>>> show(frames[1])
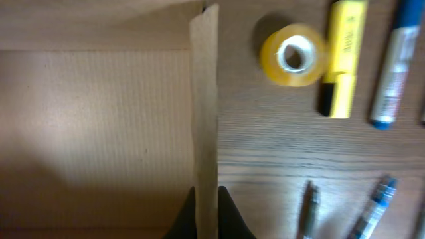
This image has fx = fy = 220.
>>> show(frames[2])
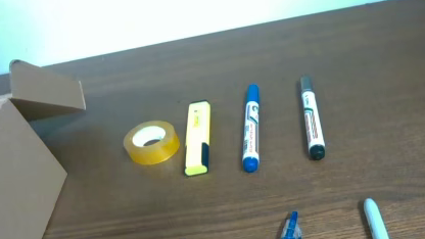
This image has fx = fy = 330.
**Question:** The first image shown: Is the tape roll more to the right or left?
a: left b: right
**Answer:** b

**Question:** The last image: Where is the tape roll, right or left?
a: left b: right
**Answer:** a

